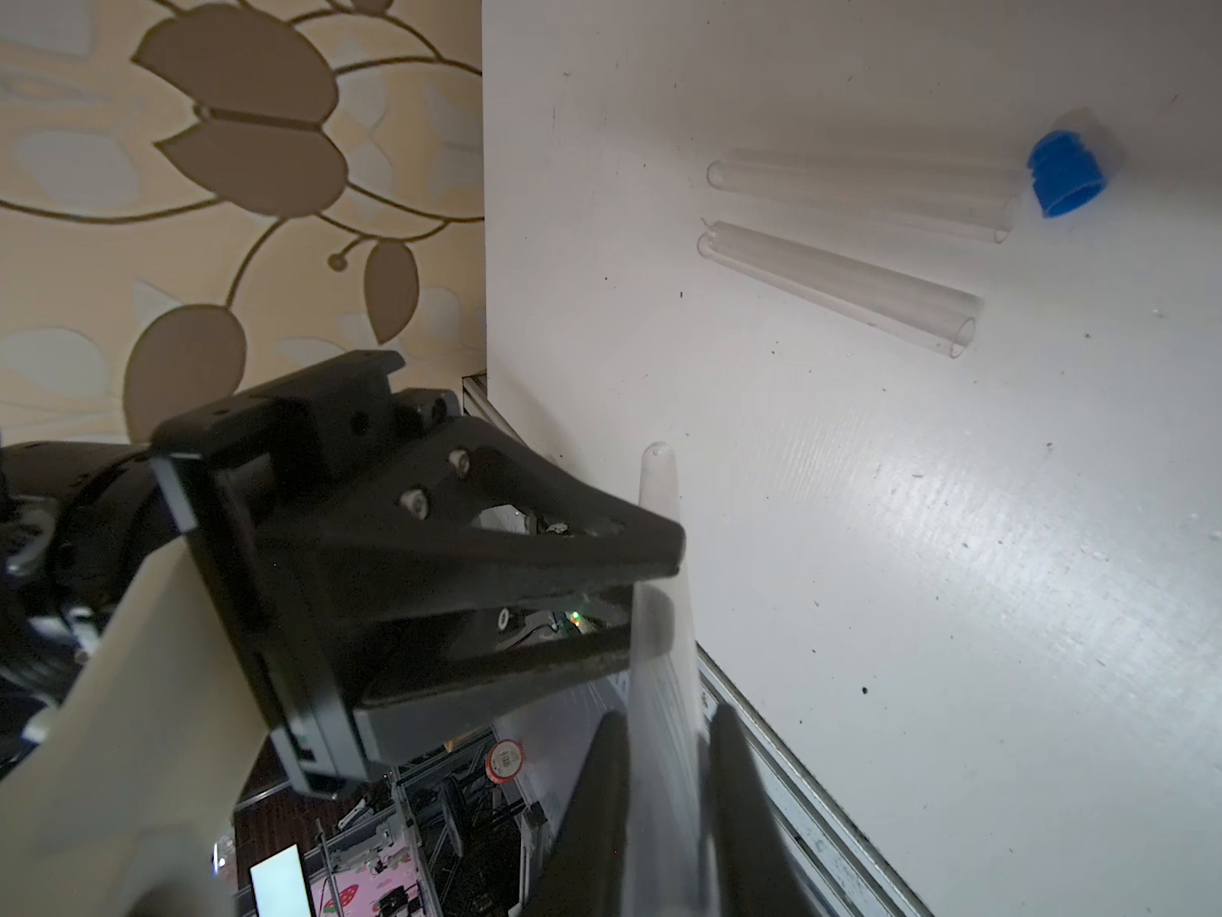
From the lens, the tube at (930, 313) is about 8 in away.
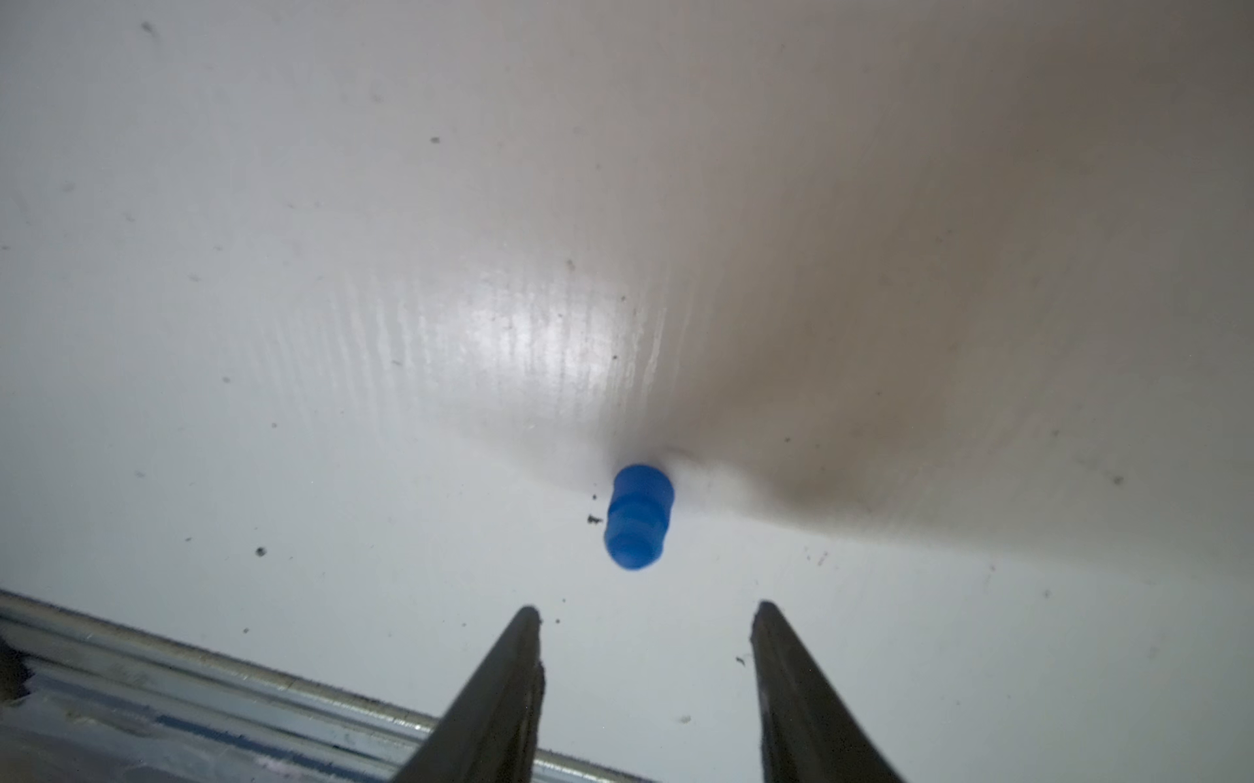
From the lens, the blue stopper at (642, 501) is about 4 in away.
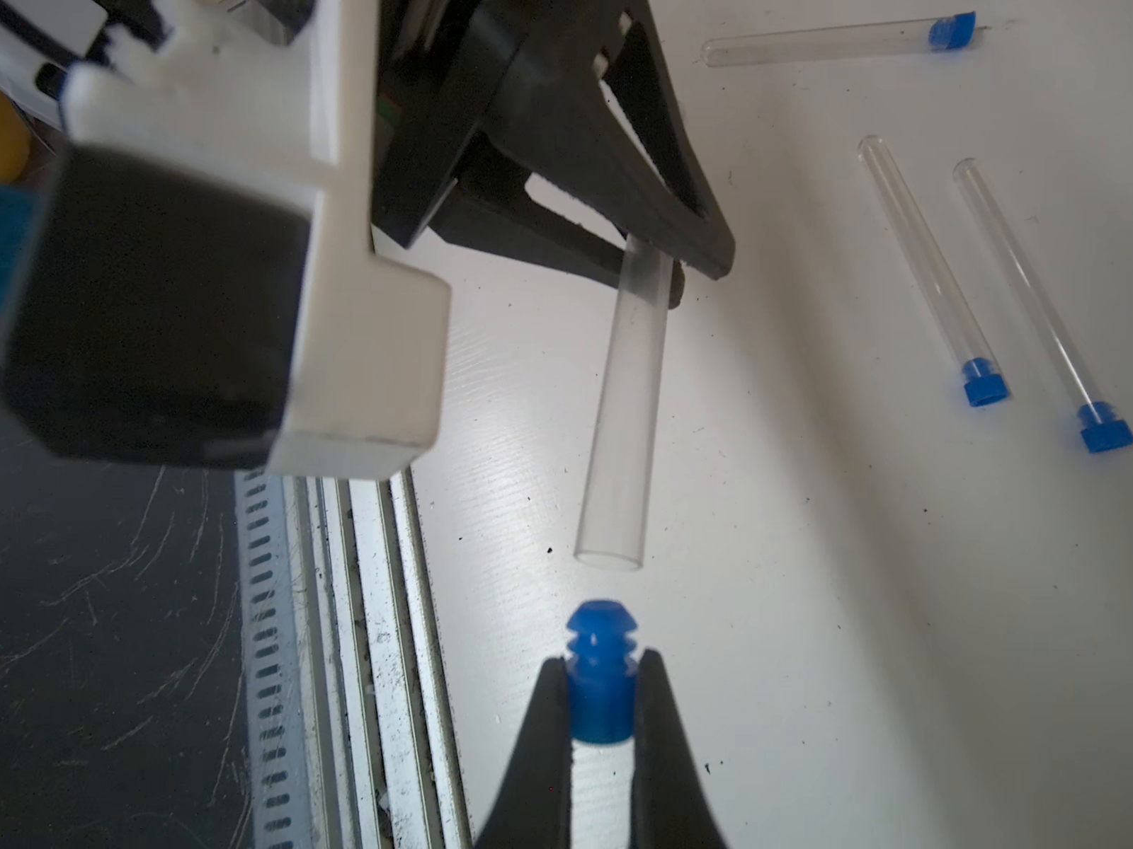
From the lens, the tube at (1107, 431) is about 9 in away.
